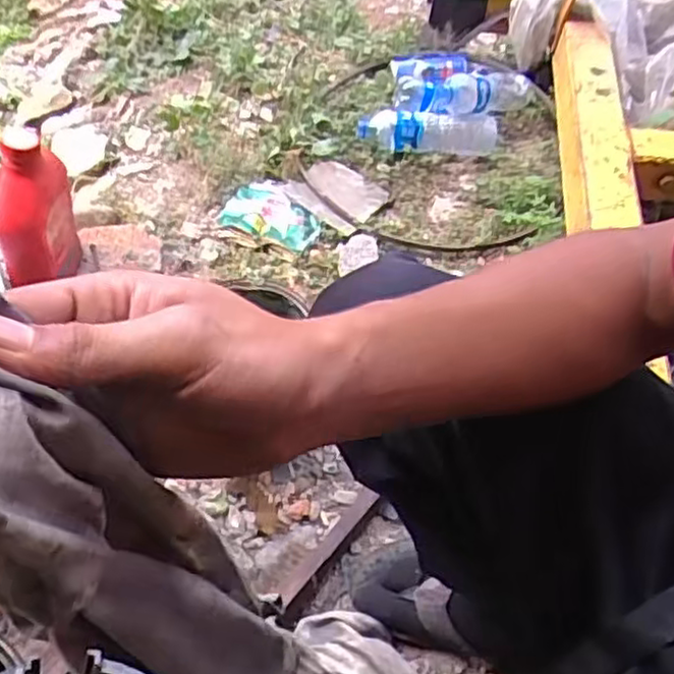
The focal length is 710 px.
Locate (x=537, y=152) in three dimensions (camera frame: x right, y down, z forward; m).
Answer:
(0.324, -0.299, 1.149)

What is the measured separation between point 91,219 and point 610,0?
32.18 inches

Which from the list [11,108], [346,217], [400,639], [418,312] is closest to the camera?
[418,312]

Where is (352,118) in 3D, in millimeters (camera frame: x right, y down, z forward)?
(26, -358, 1165)

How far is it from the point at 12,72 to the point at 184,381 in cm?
146.0

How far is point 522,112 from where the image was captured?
115.7cm

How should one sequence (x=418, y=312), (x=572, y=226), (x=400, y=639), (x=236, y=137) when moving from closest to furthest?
(x=418, y=312) < (x=400, y=639) < (x=572, y=226) < (x=236, y=137)

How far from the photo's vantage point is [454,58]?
118.7 centimetres

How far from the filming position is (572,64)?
3.334ft

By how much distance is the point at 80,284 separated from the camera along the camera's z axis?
0.240 meters

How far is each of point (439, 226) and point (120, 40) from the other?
798 mm

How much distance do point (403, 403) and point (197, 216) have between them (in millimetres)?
842

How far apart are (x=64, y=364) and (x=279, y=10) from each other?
132.7 cm

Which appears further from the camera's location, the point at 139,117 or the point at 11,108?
the point at 11,108

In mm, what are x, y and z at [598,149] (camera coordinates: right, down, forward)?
(338, -243, 919)

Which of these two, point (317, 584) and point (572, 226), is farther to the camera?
point (572, 226)

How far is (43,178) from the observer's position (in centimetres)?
79.0

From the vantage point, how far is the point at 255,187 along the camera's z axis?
43.21 inches

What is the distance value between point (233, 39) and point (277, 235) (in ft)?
1.706

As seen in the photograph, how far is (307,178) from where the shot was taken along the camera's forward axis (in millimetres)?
1098

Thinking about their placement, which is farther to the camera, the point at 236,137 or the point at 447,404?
the point at 236,137

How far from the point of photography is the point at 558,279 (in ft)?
1.190

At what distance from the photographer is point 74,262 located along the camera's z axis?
3.042 ft
